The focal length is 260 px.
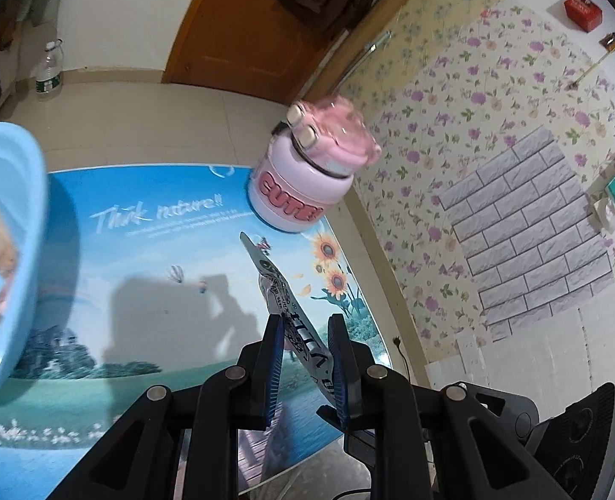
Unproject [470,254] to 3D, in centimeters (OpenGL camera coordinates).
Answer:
(65.6, -1.6, -90.6)

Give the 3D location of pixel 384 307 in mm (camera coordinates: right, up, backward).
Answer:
(362, -268, -1177)

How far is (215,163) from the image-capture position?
3.449 feet

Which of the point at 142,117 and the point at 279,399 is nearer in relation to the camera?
the point at 279,399

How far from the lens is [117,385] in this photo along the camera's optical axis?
144mm

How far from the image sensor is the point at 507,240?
77.8 centimetres

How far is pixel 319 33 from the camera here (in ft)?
3.647

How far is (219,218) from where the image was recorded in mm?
283

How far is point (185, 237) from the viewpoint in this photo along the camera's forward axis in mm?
248

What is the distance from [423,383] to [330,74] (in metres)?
1.762

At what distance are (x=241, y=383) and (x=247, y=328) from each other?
0.568 ft

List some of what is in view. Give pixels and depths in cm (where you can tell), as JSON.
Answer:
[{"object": "pink jug marked CUTE", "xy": [307, 179], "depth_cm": 25.3}, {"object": "mat", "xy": [137, 256], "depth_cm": 20.8}, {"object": "flat printed snack packet", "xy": [283, 303]}, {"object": "light blue basin", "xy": [5, 239]}, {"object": "plastic bottle", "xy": [47, 73]}, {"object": "floral wall", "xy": [478, 133], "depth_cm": 81.7}]

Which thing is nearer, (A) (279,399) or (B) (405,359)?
(A) (279,399)

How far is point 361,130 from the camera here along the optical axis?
249mm

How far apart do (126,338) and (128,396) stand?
49 mm

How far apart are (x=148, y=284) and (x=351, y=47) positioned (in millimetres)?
1579

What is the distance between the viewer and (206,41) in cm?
98.5

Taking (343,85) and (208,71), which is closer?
(208,71)
